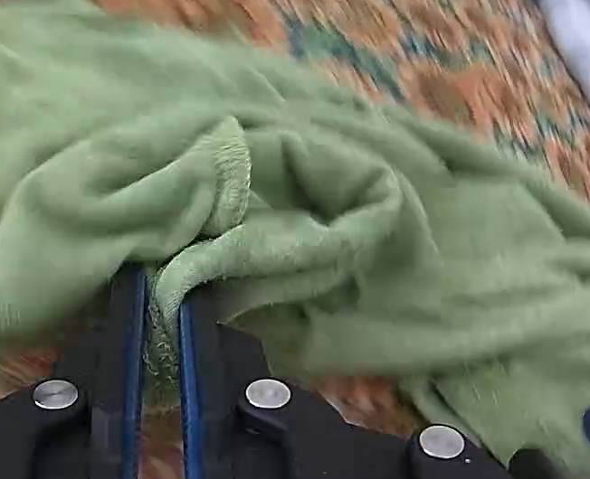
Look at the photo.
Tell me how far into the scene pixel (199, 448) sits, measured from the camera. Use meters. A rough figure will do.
approximately 0.07 m
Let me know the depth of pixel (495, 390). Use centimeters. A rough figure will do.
approximately 18 cm
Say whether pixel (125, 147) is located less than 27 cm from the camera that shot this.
yes
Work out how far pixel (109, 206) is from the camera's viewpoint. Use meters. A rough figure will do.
approximately 0.11 m
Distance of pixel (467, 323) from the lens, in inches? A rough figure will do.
approximately 7 in
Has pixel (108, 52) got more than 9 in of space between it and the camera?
no
